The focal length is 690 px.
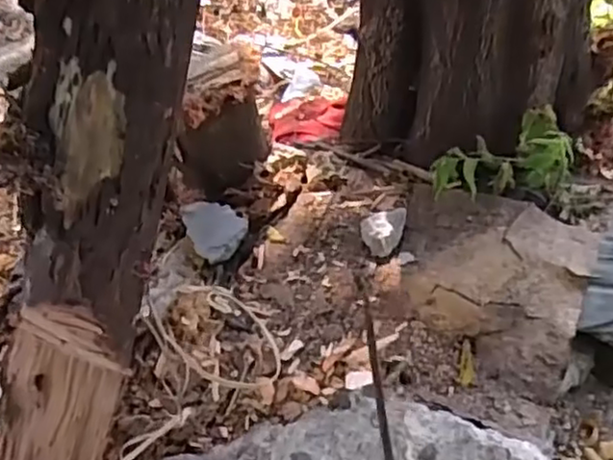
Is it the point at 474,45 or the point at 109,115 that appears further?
the point at 474,45

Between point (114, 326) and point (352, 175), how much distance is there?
36.4 centimetres

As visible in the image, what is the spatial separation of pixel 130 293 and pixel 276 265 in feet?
0.859

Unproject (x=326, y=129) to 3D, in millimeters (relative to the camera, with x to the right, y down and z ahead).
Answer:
(31, -154, 1053)

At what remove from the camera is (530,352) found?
0.625m

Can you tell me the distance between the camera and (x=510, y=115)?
71.1 cm

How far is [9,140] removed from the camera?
0.384 m

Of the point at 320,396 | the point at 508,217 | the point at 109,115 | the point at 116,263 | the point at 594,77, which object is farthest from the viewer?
the point at 594,77

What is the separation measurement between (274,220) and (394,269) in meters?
0.154

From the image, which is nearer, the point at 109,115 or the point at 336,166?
the point at 109,115

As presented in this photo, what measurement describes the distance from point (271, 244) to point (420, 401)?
0.231 m

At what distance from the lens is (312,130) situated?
1.049 metres

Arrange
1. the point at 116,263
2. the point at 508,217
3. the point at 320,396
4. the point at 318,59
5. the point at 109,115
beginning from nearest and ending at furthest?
the point at 109,115 → the point at 116,263 → the point at 320,396 → the point at 508,217 → the point at 318,59

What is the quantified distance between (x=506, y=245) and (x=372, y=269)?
129 millimetres

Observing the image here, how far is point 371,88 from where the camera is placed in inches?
29.63

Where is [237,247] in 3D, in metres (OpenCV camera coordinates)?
(-0.076, 0.019, 0.747)

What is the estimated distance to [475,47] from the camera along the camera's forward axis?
645 millimetres

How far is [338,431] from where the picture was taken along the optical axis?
0.571 metres

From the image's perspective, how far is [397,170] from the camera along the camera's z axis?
749 millimetres

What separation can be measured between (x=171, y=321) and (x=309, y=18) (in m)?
1.629

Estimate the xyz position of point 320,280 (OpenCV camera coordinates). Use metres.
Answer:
(0.014, 0.051, 0.693)

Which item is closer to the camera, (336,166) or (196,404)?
(196,404)

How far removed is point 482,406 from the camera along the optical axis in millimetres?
610
